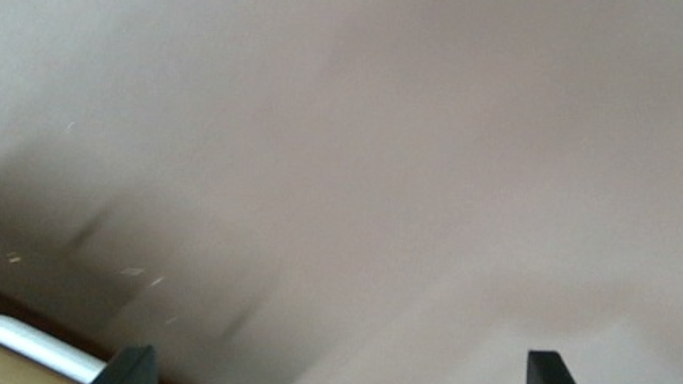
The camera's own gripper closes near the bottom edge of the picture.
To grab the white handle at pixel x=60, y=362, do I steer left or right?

left

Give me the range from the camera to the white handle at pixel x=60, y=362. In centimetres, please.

42.4 cm

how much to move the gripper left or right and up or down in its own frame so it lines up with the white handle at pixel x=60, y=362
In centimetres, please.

21.0 cm to the left; 12.2 cm down

